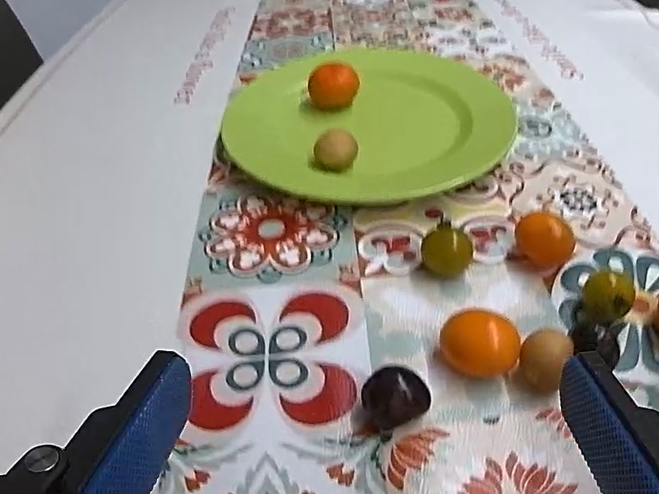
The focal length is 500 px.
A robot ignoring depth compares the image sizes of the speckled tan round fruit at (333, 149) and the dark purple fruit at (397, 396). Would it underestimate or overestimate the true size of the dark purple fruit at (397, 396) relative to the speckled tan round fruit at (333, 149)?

Overestimate

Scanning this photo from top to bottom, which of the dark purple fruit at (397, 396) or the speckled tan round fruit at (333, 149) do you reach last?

The dark purple fruit

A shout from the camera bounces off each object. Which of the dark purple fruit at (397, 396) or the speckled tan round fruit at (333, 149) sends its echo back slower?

The speckled tan round fruit

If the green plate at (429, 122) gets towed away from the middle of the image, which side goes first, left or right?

Right

